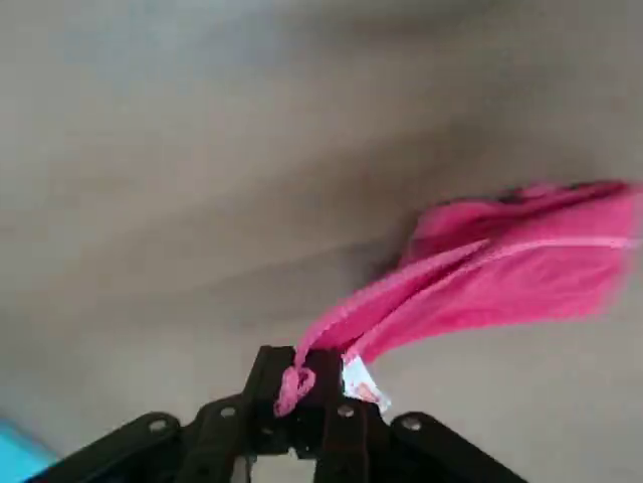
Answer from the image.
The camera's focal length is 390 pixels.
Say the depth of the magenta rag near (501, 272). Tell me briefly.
About 20.7 centimetres.
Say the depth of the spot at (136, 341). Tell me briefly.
About 30.0 centimetres.
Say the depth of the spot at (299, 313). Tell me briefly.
About 27.6 centimetres.
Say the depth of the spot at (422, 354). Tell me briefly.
About 29.4 centimetres.
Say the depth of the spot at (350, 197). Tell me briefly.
About 22.6 centimetres.
